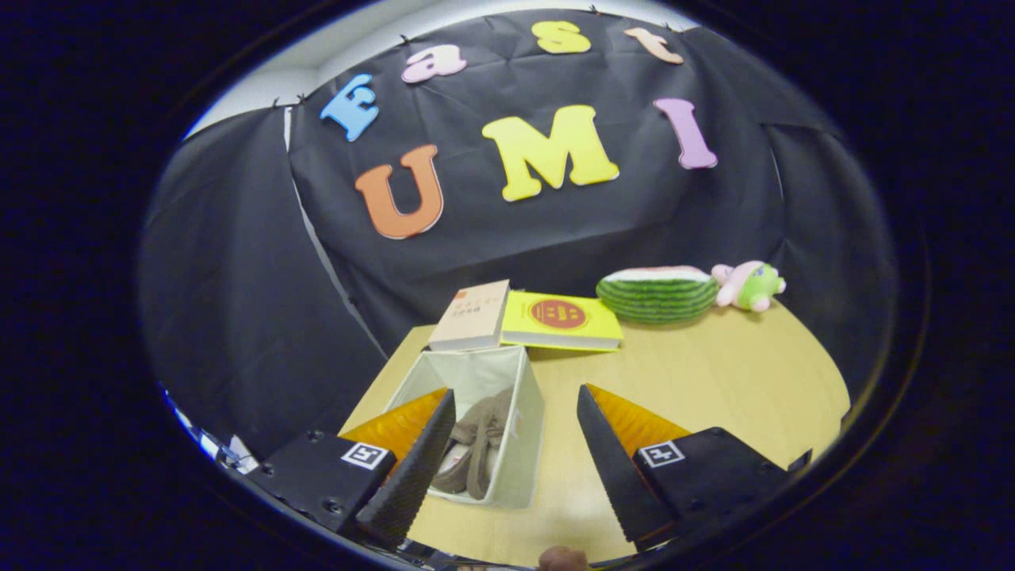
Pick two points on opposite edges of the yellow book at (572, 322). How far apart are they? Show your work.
Actual size: about 27.0 cm
Opposite edges: (503, 316), (619, 327)
Size in pixels = sqrt((619 - 503)^2 + (327 - 316)^2) = 117 px
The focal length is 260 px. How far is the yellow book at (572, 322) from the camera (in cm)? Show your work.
Depth = focal length * actual size / size in pixels = 260 * 27.0 / 117 = 60.0 cm
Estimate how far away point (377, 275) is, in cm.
88.7
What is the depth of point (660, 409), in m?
0.357
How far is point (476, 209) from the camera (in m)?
0.763
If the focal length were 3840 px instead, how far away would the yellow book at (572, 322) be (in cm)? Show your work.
Depth = focal length * actual size / size in pixels = 3840 * 27.0 / 117 = 886.2 cm
